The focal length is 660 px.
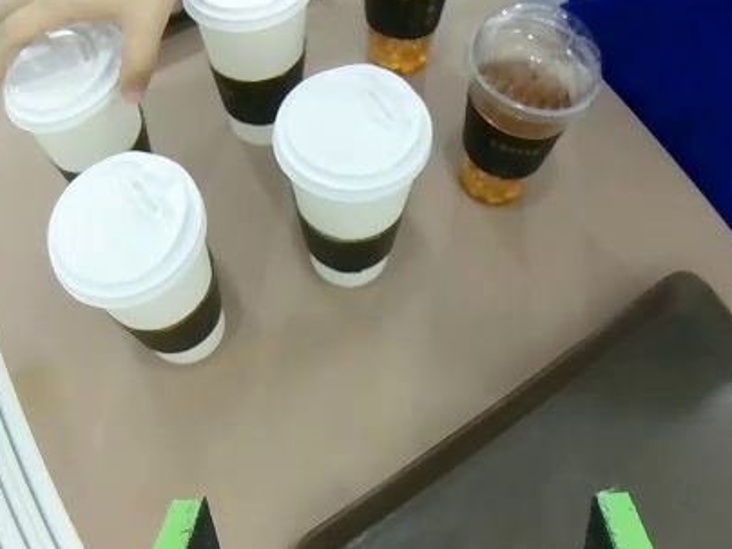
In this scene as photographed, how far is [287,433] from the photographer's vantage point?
450 mm

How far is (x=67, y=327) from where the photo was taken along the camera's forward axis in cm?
47.7

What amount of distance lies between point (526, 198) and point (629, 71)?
0.186 metres

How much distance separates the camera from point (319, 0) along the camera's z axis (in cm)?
62.8

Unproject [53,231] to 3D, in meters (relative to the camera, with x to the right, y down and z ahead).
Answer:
(-0.169, -0.026, 0.329)

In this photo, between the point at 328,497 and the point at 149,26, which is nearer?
the point at 149,26

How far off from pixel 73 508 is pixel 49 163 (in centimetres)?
29.8

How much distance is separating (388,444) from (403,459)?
0.57 inches

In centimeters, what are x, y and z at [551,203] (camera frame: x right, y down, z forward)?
(15.5, -6.1, 53.7)

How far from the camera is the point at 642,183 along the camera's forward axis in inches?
21.76

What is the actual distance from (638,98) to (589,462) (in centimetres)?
36.2

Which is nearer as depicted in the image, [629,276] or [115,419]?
[115,419]

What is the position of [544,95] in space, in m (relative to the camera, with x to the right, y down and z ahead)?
(0.110, -0.114, 0.391)

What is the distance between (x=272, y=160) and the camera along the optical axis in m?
0.544

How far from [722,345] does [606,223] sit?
0.142 meters

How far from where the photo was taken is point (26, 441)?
57.9cm

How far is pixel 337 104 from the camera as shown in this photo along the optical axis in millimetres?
362

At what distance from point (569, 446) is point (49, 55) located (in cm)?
42.0

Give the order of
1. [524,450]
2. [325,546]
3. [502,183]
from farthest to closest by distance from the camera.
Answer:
[502,183], [524,450], [325,546]

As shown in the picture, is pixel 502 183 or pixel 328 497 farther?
pixel 502 183

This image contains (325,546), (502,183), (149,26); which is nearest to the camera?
(149,26)

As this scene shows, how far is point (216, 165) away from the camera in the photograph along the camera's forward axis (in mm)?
540

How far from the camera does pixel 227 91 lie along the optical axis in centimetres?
48.8
